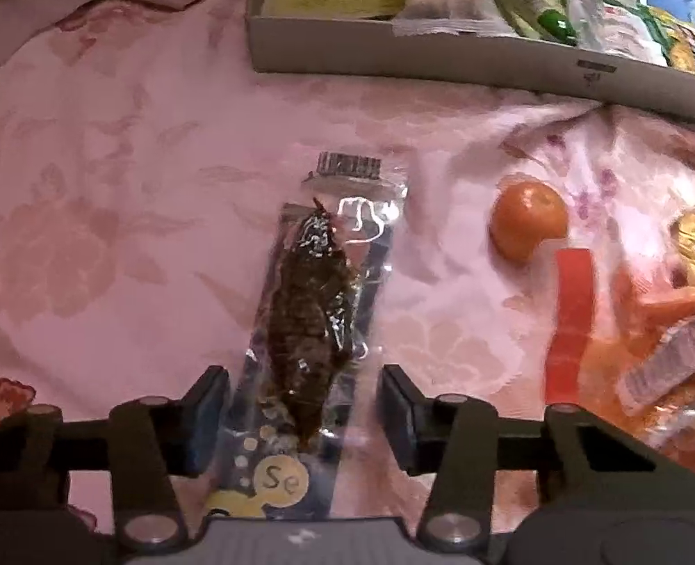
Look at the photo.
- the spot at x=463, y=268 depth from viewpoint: 8 in
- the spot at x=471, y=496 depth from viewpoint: 3 in
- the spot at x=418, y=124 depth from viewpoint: 9 in
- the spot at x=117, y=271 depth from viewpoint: 7 in
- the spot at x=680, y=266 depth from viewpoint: 9 in
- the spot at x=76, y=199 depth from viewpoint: 8 in
